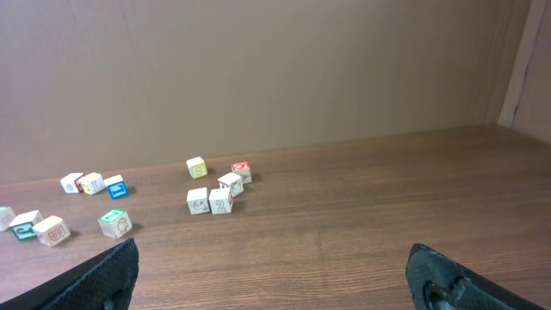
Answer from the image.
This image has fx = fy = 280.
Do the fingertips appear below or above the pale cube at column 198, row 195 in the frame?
below

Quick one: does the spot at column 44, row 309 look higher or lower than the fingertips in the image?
lower

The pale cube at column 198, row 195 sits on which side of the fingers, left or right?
left

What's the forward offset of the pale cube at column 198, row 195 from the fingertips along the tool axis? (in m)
0.305 meters

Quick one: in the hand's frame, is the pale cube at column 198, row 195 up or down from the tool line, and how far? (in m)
0.172 meters down

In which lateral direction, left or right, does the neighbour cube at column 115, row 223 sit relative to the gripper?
left

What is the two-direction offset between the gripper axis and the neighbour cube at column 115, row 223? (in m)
0.232 meters left, then 0.190 meters down

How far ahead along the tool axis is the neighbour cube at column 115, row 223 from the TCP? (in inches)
10.0 inches

